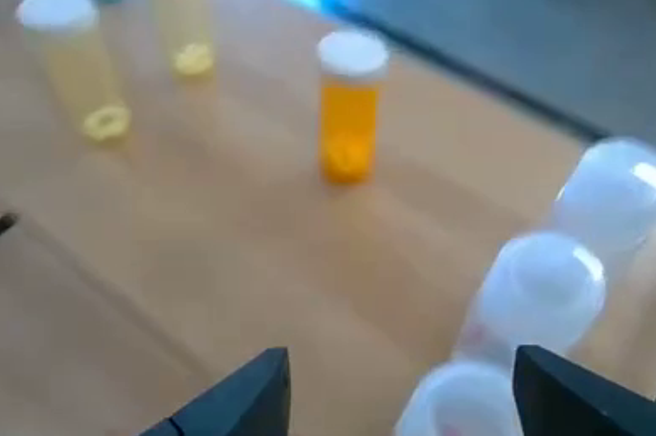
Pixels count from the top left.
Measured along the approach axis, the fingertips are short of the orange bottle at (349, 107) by 0.124 metres.
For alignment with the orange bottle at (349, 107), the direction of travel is left.
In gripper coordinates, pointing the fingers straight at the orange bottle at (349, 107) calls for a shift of 0.015 metres left and 0.042 metres up.
